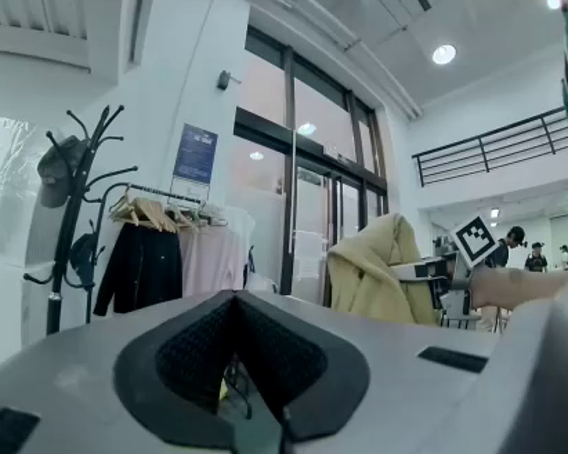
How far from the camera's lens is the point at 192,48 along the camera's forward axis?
4.606 ft

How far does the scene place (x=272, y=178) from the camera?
239.9cm

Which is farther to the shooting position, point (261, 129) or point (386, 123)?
point (386, 123)

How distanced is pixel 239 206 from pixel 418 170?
4662mm

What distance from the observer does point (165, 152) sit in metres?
1.285

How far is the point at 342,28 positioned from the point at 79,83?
382.7 cm

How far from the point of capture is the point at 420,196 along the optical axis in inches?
180.20

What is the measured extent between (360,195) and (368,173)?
1.661 feet

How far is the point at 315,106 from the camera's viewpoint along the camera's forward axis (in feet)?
10.035

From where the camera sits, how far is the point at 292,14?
2.321 m

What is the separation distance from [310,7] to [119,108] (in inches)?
140.33

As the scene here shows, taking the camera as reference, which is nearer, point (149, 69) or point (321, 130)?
point (149, 69)

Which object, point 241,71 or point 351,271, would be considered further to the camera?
point 241,71

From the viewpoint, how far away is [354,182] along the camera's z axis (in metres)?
3.406

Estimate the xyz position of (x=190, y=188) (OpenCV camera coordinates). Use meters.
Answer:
(-0.682, -0.275, 1.401)

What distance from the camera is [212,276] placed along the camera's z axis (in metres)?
1.304

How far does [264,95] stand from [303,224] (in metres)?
1.753

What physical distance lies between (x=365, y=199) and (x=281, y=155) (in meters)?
1.773

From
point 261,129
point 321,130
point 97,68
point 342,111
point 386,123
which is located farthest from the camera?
point 386,123

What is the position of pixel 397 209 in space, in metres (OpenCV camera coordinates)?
(2.197, -0.289, 4.003)

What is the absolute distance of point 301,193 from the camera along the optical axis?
2.643 metres

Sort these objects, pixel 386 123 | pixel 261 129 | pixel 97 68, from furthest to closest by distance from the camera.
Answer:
pixel 386 123
pixel 261 129
pixel 97 68

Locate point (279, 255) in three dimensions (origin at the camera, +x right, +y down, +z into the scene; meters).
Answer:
(-0.042, 0.325, 2.383)
